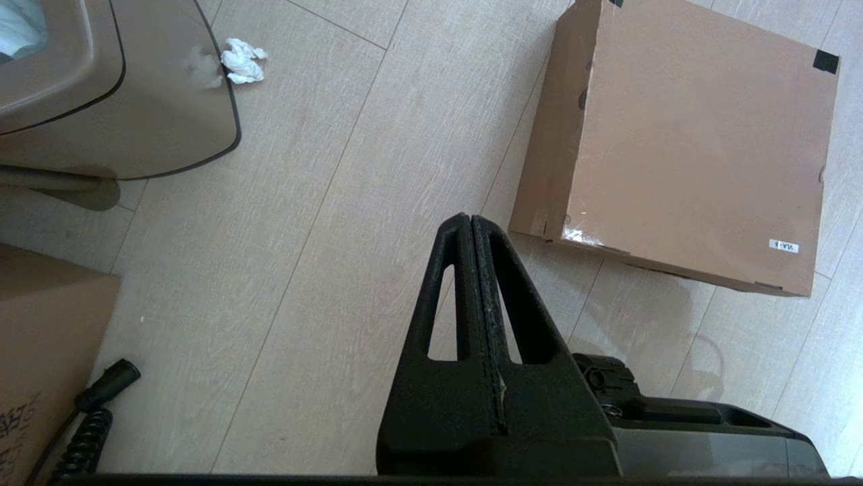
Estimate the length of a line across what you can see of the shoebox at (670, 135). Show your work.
True span ≈ 37.5 cm
Edge pixels: (539, 104), (822, 172)
Apparent span = √((822 − 539)² + (172 − 104)²) = 291 px
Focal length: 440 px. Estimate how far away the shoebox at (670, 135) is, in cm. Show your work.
Distance from the camera = focal length × true span / apparent span = 440 × 37.5 / 291 = 56.7 cm
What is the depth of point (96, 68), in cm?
25.6
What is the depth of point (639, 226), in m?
0.507
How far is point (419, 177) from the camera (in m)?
0.632
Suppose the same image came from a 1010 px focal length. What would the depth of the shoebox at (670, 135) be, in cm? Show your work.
Distance from the camera = focal length × true span / apparent span = 1010 × 37.5 / 291 = 130.2 cm
